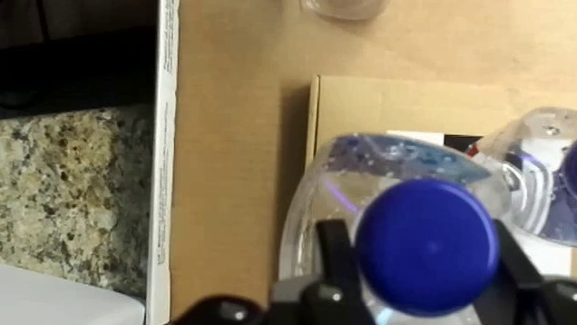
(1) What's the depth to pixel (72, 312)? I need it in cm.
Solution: Roughly 34.0 cm.
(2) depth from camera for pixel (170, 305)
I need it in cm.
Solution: I'd say 45.8 cm.
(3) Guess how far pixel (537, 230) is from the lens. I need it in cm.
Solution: About 31.9 cm from the camera.
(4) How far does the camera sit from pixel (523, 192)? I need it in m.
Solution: It's roughly 0.313 m from the lens.
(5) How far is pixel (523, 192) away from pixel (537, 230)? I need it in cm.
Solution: Around 2.2 cm, point to point.
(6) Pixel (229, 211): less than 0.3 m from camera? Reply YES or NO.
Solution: NO
